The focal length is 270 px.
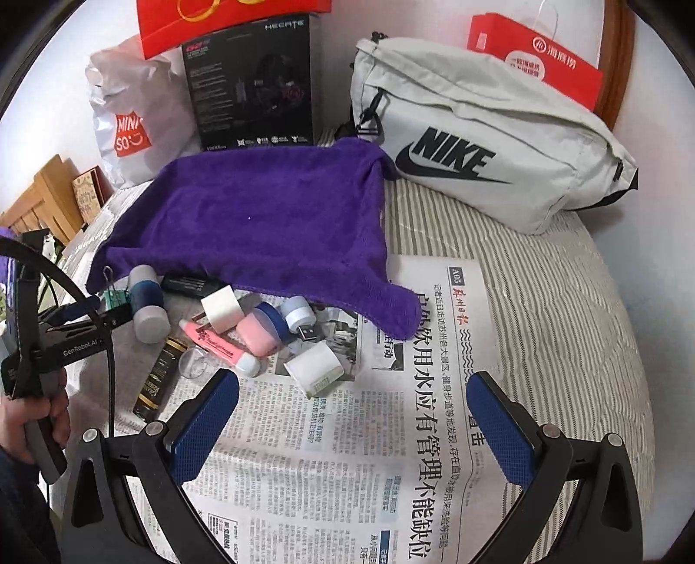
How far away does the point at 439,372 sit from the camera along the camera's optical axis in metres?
0.188

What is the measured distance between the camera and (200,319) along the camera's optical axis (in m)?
0.198

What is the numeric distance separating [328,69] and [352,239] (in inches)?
13.77

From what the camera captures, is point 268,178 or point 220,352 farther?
point 268,178

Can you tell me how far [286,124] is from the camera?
1.161 feet

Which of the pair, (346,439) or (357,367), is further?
(357,367)

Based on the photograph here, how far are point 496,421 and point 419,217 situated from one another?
25.5 cm

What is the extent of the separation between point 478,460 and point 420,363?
8.7 centimetres

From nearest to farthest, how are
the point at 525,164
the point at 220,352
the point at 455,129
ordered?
the point at 220,352
the point at 525,164
the point at 455,129

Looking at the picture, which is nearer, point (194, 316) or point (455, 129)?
point (194, 316)

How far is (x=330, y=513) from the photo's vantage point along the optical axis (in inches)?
5.12

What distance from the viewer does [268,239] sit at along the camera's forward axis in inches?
10.20

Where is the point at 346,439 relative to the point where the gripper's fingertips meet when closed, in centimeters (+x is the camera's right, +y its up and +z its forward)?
(-0.6, -5.8, 2.9)

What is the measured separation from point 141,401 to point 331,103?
0.518 m

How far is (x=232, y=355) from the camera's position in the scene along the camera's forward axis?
18.3cm

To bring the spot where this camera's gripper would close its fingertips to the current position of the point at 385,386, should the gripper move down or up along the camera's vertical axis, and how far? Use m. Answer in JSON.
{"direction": "down", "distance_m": 0.029}

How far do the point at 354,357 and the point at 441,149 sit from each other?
24.3cm

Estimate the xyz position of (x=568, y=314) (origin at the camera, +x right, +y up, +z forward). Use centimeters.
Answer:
(23.4, -2.1, 22.1)

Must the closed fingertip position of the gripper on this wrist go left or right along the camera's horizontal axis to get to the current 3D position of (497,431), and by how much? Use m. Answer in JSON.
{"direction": "right", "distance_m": 0.050}

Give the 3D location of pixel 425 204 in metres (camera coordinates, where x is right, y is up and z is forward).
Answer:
(0.088, 0.110, 0.304)

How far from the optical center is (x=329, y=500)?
13.5 cm

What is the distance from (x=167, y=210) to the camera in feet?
0.961

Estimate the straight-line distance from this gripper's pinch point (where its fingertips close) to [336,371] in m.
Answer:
0.044

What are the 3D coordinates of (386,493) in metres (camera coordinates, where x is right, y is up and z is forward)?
(0.021, -0.128, 0.136)

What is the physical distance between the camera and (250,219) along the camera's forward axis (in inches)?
10.91

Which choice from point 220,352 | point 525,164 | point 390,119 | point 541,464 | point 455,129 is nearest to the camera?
point 541,464

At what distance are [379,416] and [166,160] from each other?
1.663ft
